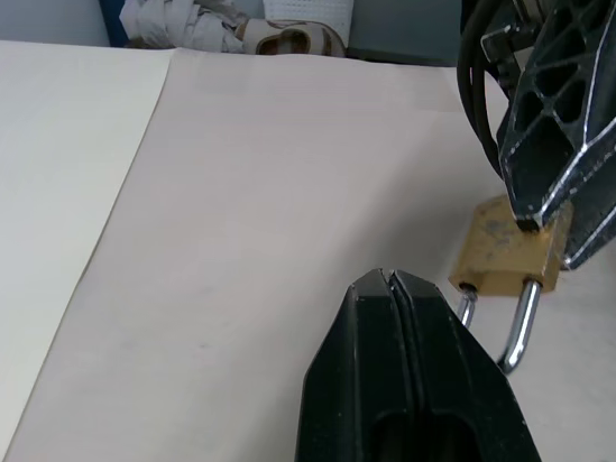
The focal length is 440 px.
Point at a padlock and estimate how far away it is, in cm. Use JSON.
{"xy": [506, 260], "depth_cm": 9.1}
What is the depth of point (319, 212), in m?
0.324
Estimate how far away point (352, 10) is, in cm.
112.9
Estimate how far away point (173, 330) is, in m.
0.243
